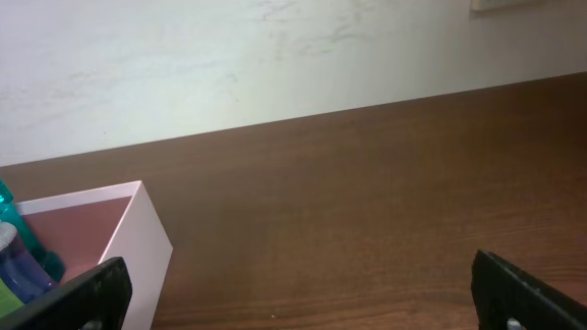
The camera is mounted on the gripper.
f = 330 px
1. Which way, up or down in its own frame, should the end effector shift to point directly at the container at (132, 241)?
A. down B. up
A
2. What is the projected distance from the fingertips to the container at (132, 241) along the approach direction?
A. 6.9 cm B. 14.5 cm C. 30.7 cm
B
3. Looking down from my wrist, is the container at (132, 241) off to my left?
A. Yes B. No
A
